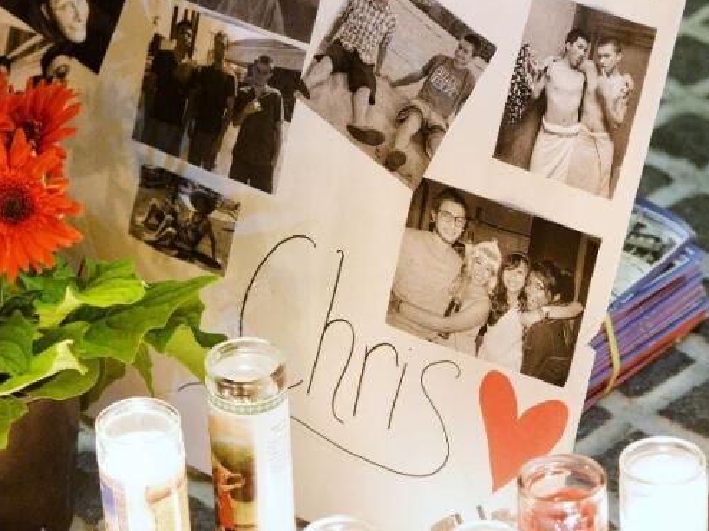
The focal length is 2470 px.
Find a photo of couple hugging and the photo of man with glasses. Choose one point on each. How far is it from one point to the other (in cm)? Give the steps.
Photo of couple hugging: pixel (491, 282), depth: about 186.2 cm
Photo of man with glasses: pixel (429, 263), depth: about 187.6 cm
Difference across the image: about 4.7 cm
Depth difference = 187.6 - 186.2 = 1.4 cm
Straight-line distance = sqrt(difference across the image^2 + depth difference^2) = sqrt(4.7^2 + 1.4^2) = 4.9 cm
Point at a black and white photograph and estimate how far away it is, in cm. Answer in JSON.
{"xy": [395, 69], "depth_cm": 186.5}
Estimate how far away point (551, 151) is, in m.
1.811
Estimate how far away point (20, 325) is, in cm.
179.9
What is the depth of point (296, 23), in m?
1.907
